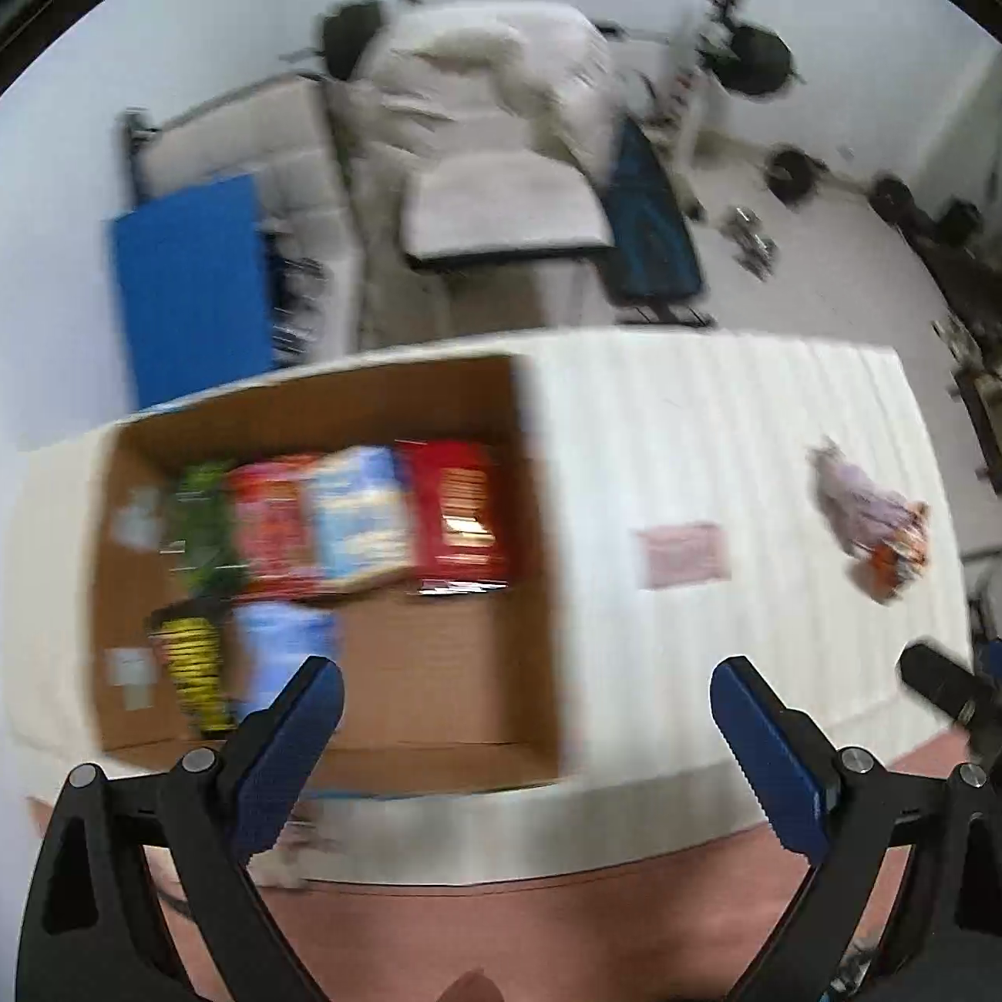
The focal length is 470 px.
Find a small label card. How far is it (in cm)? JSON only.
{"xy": [684, 556], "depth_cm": 35.8}
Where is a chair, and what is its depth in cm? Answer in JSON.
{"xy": [498, 201], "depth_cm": 82.7}
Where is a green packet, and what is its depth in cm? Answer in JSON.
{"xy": [201, 525], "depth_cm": 28.9}
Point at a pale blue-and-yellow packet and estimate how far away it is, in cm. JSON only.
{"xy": [360, 516], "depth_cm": 29.9}
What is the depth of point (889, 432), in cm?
40.2
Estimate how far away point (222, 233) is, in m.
0.548
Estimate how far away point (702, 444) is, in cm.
38.3
